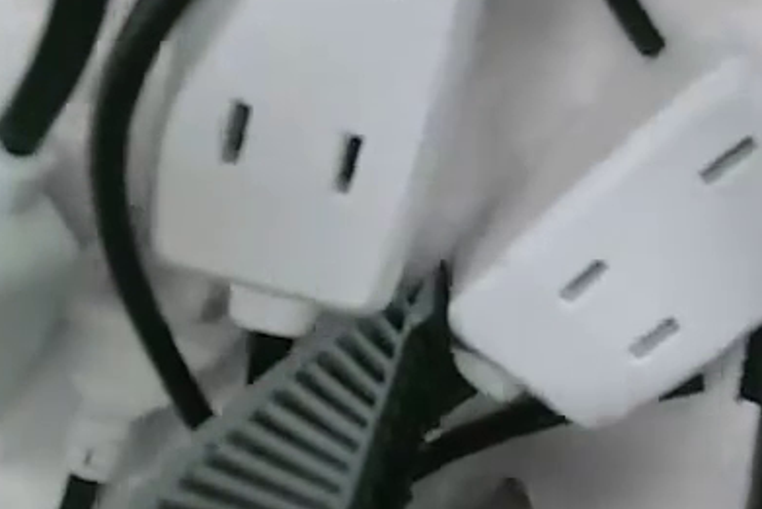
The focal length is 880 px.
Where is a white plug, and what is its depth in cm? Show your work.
Location: (669, 231)
Opposite edges: (566, 148), (729, 344)
Span in pixels = √((729 − 566)² + (344 − 148)²) = 255 px
Physical span ≈ 3.1 cm
Depth = focal length × physical span ÷ span in pixels = 880 × 3.1 ÷ 255 = 10.7 cm
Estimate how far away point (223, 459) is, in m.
0.089
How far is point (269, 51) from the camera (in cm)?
8.8
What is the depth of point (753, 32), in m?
0.110
